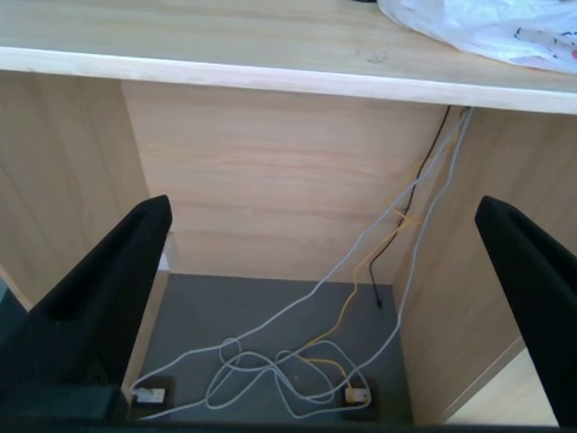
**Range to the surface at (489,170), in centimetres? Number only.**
76.8

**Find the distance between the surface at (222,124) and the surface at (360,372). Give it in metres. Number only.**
0.768

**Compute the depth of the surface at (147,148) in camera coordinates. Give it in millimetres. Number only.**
968

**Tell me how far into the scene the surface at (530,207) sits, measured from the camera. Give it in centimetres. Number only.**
64.4

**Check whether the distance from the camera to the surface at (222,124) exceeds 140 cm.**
No

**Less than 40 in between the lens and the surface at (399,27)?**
Yes

